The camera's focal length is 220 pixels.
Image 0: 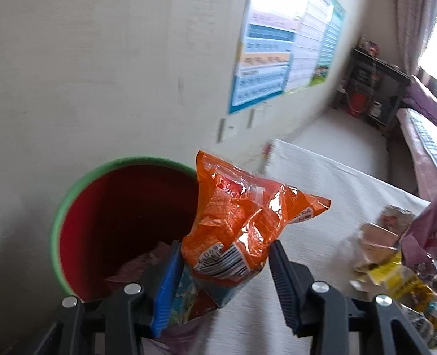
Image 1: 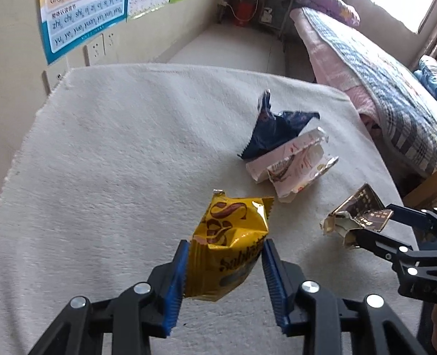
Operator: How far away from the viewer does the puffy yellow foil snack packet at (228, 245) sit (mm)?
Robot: 93
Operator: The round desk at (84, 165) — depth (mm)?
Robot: 195
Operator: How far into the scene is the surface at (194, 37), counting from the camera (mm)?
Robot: 1443
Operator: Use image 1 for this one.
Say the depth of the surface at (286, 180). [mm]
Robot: 208
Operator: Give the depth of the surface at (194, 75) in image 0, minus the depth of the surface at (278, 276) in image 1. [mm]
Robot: 381
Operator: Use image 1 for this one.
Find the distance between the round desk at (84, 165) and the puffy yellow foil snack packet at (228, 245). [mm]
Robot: 179
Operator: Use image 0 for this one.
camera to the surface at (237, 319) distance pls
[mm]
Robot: 199
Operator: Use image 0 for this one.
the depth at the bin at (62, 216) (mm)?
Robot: 243
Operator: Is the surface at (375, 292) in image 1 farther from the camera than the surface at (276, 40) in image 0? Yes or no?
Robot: no
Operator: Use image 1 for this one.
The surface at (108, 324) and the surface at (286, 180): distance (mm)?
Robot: 189
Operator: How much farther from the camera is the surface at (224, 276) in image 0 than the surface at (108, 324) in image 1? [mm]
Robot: 41
